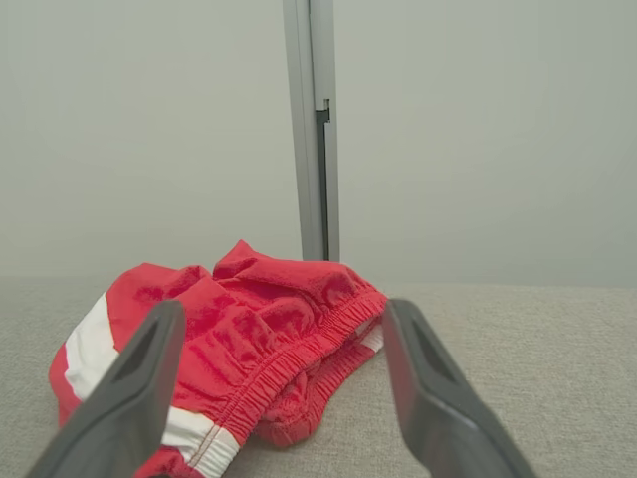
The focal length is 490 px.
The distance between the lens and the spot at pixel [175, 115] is 0.775 m.
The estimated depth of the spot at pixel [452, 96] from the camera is 0.706 m.
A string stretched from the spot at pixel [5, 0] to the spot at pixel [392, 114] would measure 0.627 m.
